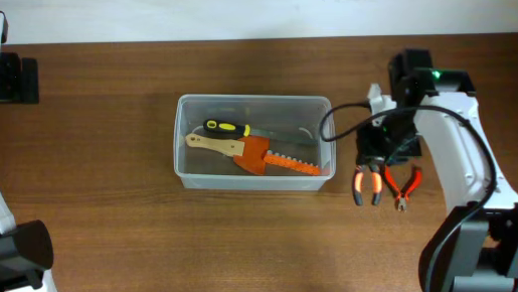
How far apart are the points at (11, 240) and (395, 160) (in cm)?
59.6
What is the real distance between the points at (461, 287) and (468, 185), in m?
0.109
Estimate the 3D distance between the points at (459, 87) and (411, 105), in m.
0.061
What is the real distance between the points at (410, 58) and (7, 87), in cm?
58.2
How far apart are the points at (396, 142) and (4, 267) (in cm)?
58.1
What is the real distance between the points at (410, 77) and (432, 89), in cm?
5.2
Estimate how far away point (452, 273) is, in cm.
48.3
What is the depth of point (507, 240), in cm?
51.2
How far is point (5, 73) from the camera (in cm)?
63.3
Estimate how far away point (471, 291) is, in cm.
49.3
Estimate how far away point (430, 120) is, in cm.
58.0
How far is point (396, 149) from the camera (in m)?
0.740
